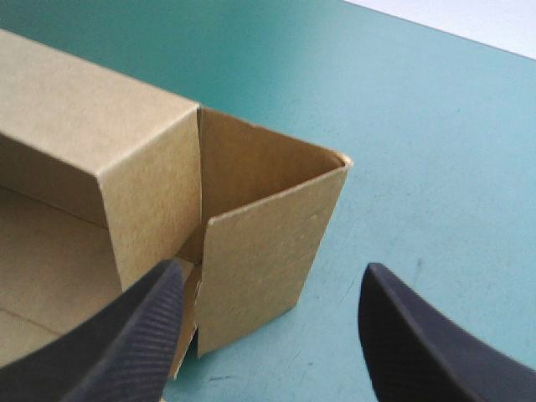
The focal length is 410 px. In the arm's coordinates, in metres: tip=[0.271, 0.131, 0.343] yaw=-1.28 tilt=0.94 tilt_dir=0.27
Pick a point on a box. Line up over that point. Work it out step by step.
Box: pixel (126, 176)
Where the gripper would land: (251, 394)
Error right in the image ≈ -0.077 m
Error up in the image ≈ 0.086 m
Image right, in the arm's axes = (cos(yaw), sin(yaw)) = (cos(-1.28), sin(-1.28)) = (0.287, -0.958)
Image up, in the arm's axes = (-sin(yaw), cos(yaw)) = (0.958, 0.287)
Move = error right × image right + error up × image up = -0.077 × (0.287, -0.958) + 0.086 × (0.958, 0.287) = (0.060, 0.098) m
Goal = tip + move = (0.271, 0.131) + (0.060, 0.098) = (0.331, 0.229) m
Distance to move = √(0.060² + 0.098²) = 0.115 m
Lined up already (within 0.02 m)? 0.115 ≥ 0.02, so no
